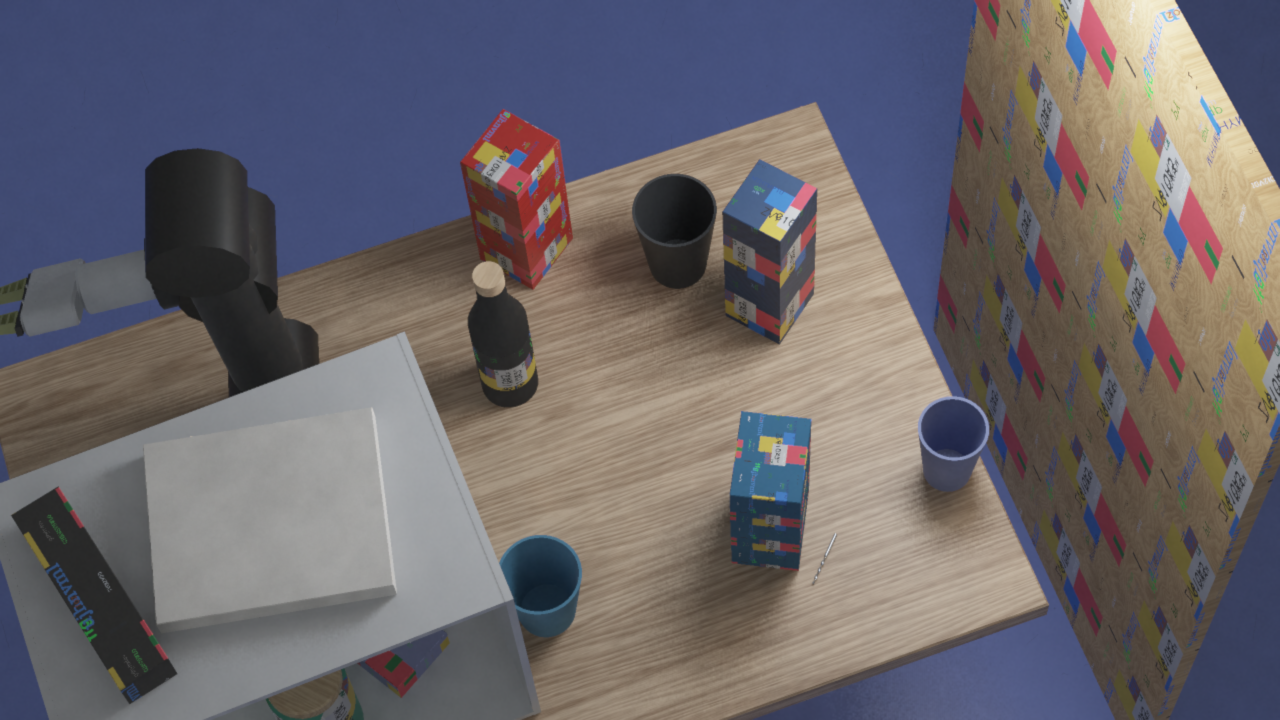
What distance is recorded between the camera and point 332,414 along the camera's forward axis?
2250mm

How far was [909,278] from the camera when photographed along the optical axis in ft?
11.265

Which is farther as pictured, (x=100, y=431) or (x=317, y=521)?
(x=100, y=431)

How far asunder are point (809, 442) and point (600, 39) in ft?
4.463

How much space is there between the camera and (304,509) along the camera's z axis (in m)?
2.209

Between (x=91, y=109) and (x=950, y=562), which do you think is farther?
(x=91, y=109)

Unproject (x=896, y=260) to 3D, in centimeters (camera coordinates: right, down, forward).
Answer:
(35.4, -13.7, 344.7)

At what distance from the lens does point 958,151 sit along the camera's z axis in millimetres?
2975

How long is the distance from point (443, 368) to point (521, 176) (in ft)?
0.818

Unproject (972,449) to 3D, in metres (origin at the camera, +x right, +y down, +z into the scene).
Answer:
(0.336, 0.090, 2.521)

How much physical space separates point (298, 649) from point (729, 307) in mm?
667

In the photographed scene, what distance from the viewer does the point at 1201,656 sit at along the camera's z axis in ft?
10.388

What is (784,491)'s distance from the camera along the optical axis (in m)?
2.362

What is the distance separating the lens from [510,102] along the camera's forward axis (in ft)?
11.794

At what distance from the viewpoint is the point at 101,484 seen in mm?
2253

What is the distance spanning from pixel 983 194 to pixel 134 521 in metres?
1.153

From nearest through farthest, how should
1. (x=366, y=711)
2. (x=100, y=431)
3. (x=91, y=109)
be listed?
(x=366, y=711), (x=100, y=431), (x=91, y=109)
